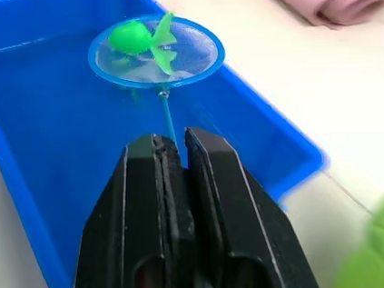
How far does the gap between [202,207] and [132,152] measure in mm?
20

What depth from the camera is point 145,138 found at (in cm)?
8.2

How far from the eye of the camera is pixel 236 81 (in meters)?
0.287

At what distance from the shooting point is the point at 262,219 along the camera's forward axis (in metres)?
0.064

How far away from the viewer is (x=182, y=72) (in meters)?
0.189

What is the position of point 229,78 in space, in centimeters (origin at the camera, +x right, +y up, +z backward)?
(3.0, 5.3, -28.7)

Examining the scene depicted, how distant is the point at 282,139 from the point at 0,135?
19.6 centimetres

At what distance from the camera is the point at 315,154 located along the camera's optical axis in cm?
24.6

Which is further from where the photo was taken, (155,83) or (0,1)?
(0,1)

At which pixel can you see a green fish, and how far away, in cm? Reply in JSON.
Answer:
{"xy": [134, 37], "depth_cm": 19.8}

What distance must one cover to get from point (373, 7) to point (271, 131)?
0.387 m

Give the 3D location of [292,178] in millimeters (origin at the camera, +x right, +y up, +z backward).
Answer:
(60, -20, -223)

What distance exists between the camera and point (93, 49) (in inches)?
8.06

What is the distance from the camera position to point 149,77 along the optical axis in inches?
7.39

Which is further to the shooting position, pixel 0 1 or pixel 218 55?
pixel 0 1

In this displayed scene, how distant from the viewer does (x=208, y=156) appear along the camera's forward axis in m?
0.073

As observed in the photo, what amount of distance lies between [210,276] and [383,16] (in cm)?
61.1
